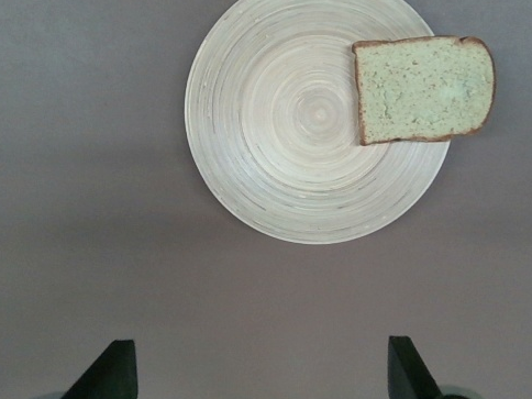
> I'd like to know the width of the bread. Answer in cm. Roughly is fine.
14
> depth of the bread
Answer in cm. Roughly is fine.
45
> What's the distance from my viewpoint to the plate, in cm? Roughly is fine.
51
